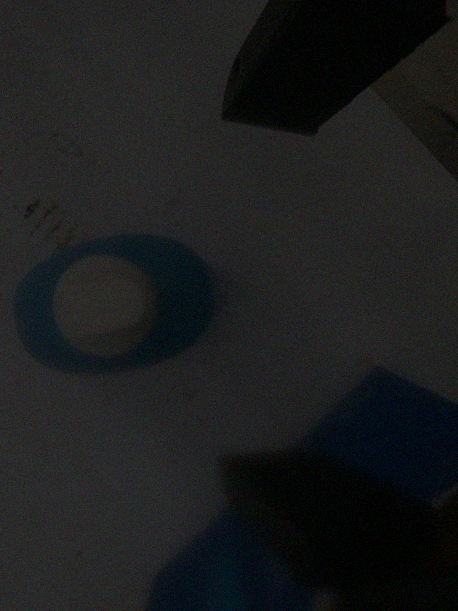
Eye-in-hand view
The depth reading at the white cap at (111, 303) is 12.9 cm.
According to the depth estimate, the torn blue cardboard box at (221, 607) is 22.2 cm from the camera.
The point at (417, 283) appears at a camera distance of 32.9 cm.
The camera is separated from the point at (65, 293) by 13.5 cm.
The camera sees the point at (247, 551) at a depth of 25.0 cm.
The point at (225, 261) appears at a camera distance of 32.6 cm.
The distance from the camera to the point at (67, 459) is 32.7 cm.
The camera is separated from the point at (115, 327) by 13.1 cm.
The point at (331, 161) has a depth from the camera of 32.6 cm.
